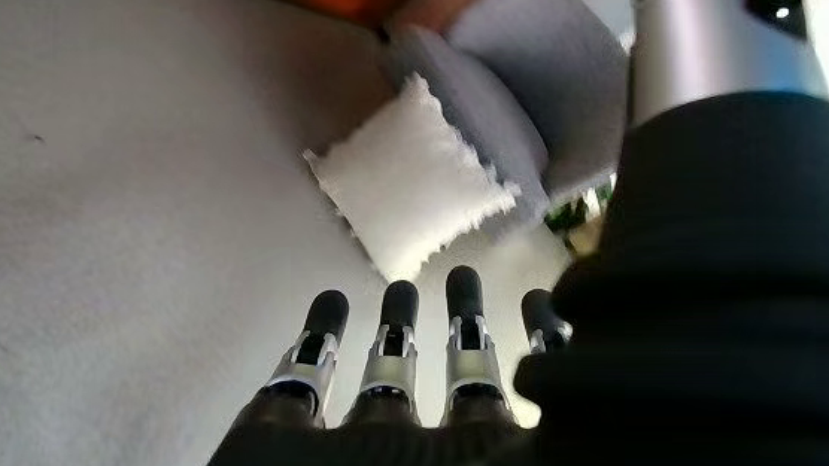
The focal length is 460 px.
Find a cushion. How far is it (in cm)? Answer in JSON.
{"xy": [412, 186], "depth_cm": 114.7}
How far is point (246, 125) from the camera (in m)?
1.156
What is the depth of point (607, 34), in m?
1.669
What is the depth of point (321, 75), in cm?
154.3
